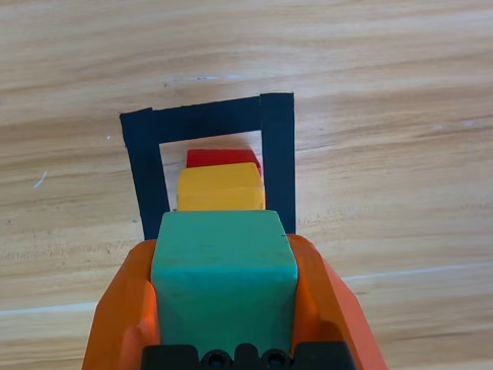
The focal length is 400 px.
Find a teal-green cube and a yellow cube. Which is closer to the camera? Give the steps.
Teal-green cube: at (223, 273), depth ~ 10.8 cm
Yellow cube: at (221, 187), depth ~ 17.7 cm
Comparison: 10.8 < 17.7
Answer: teal-green cube
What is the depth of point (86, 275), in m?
0.283
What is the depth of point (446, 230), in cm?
26.7
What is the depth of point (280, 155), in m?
0.246
